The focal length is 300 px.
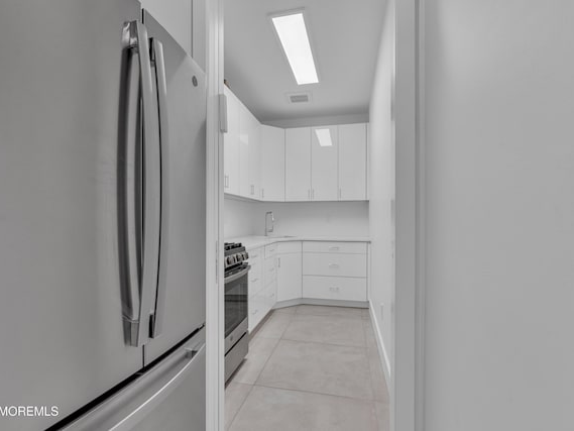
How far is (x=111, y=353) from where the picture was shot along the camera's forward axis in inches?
27.2

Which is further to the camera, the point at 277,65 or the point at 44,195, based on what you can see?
the point at 277,65

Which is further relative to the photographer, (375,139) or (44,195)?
(375,139)

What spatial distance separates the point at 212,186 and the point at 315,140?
134 inches

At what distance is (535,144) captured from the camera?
0.51 metres

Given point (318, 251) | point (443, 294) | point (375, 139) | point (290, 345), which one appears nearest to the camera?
point (443, 294)

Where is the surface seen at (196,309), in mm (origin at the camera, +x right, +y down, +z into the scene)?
(-340, 350, 1106)

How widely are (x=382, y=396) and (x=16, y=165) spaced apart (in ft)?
7.45

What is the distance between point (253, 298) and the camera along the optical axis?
2.97 meters

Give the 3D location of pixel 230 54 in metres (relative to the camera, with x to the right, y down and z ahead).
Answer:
(-0.56, -1.60, 2.95)

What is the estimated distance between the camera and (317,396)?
2.01 metres

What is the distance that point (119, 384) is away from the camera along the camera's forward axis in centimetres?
73

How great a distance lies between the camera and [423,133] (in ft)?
3.76

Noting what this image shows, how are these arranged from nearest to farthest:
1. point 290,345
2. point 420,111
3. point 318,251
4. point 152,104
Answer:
1. point 152,104
2. point 420,111
3. point 290,345
4. point 318,251

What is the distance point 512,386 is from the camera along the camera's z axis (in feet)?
1.86

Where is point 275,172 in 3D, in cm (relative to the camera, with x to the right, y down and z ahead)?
(-17, -65, 449)

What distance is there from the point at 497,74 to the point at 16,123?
3.01 feet

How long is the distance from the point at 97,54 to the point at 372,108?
3.49m

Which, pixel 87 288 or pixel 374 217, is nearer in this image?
pixel 87 288

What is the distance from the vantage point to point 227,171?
3018 mm

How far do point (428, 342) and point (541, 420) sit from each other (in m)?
0.63

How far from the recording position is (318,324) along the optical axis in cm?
342

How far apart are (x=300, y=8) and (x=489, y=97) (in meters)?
2.13
